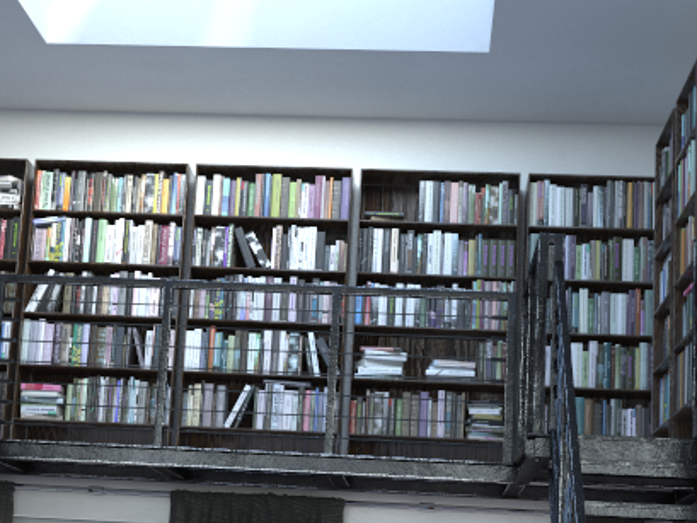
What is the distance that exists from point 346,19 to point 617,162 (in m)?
1.83

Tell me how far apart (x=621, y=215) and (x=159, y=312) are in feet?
8.25

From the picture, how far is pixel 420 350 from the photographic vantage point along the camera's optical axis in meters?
8.23

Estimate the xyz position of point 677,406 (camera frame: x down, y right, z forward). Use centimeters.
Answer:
(63, 143, 663)

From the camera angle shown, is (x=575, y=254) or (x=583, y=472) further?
(x=575, y=254)

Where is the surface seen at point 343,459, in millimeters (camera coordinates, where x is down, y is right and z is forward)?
(948, -25, 7200)

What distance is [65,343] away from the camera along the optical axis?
26.5 ft

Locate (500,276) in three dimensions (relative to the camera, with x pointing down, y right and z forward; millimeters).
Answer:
(84, 798, 8015)

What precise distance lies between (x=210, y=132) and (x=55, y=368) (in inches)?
63.6

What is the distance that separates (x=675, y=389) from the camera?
666 centimetres

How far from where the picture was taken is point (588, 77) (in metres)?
7.79

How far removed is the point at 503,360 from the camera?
727 cm

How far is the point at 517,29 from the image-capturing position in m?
7.22

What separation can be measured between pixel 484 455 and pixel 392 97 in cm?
199

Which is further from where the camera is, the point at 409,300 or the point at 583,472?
the point at 409,300

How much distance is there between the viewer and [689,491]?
752cm

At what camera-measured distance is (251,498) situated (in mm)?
8001

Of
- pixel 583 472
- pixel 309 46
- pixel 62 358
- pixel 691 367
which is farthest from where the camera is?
pixel 62 358

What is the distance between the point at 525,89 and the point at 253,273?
5.72 ft

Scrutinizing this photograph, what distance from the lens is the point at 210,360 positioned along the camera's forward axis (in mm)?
8027

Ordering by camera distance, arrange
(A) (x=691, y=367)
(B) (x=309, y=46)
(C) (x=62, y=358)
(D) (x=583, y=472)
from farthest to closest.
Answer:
(C) (x=62, y=358) > (B) (x=309, y=46) > (A) (x=691, y=367) > (D) (x=583, y=472)

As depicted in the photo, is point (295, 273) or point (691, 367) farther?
point (295, 273)

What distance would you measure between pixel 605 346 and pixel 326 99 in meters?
2.01
